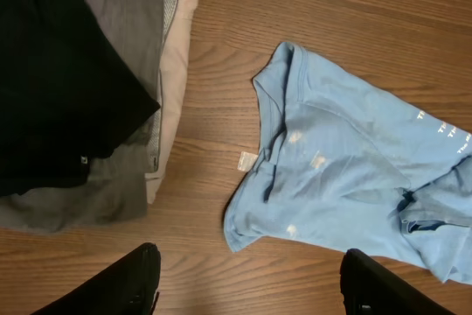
Which object is farther from the gripper's fingertips in 3D space, the cloth at x=372, y=179 or the beige garment at x=177, y=44? -> cloth
Does a forward move of 30 cm leave the gripper's fingertips short of the dark garment at x=62, y=101? Answer yes or no. -> no
For the dark garment at x=62, y=101, the stationary target, which direction must the beige garment at x=177, y=44 be moved horizontally in the image? -> left
On screen, must the cloth at x=372, y=179 move down or up to reach the dark garment at x=62, y=101? -> up
